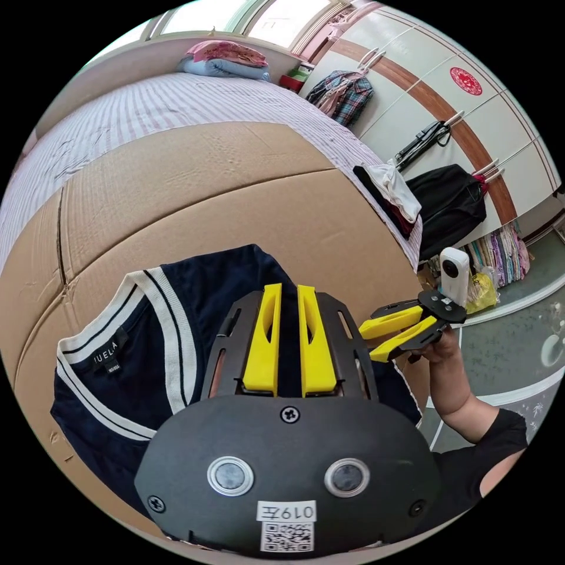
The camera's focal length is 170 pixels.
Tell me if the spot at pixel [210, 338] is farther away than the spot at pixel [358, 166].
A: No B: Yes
A
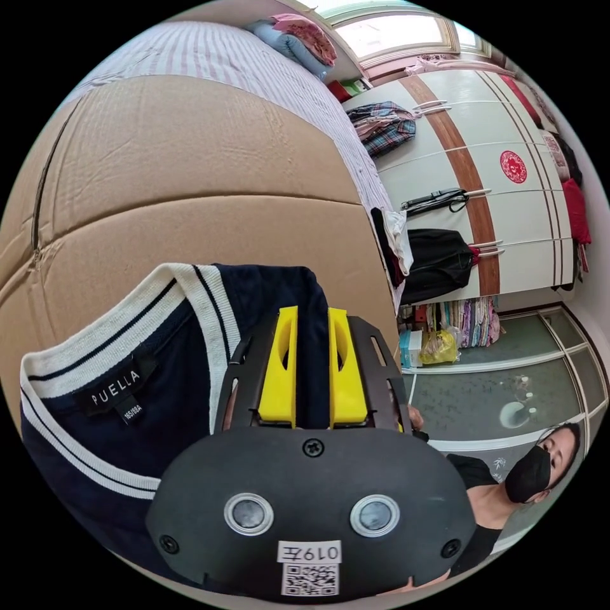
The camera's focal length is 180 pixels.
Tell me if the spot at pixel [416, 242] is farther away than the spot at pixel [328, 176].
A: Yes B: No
A
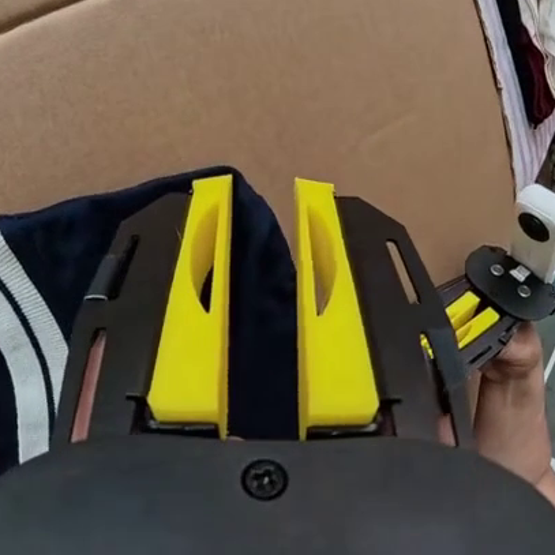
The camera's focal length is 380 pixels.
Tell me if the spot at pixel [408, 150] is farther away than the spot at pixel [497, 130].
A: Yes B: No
B
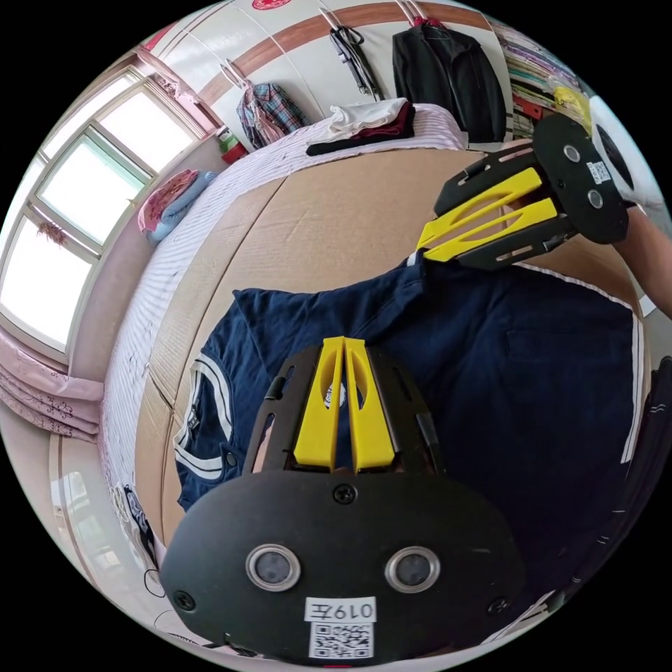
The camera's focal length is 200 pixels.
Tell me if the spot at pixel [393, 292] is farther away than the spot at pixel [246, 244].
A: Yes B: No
B
